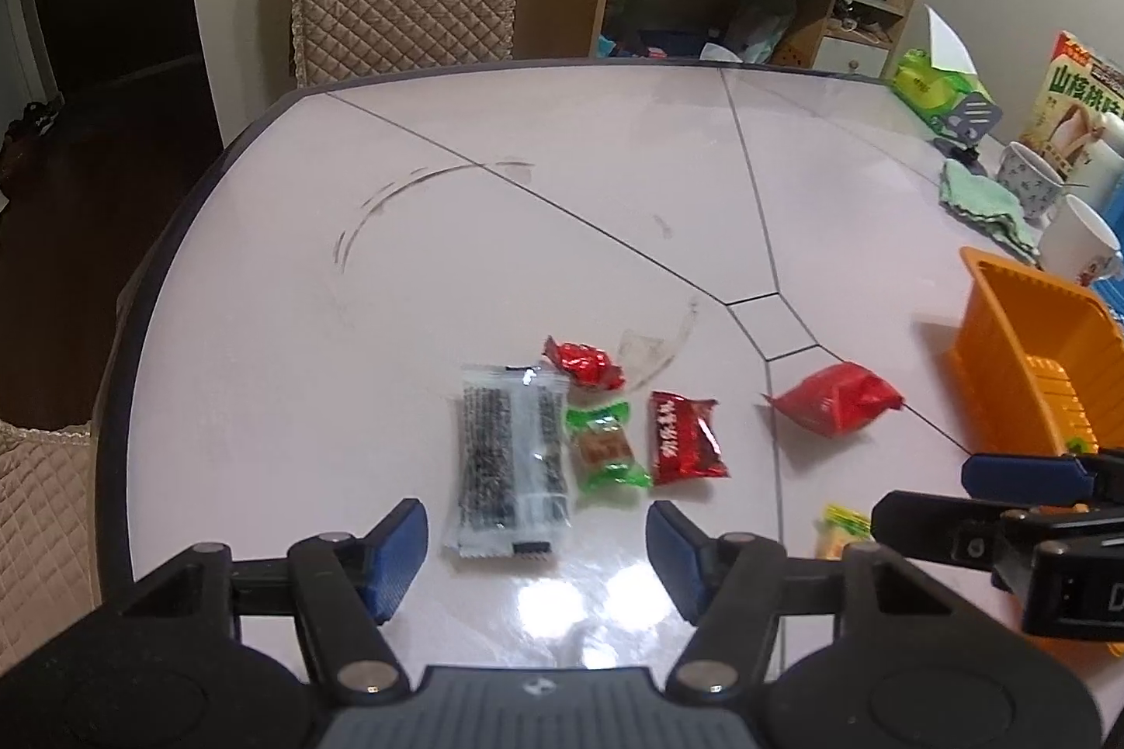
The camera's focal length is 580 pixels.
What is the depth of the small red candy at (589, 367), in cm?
28.0
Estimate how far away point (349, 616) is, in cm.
7.4
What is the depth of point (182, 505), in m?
0.224
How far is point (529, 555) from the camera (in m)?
0.228
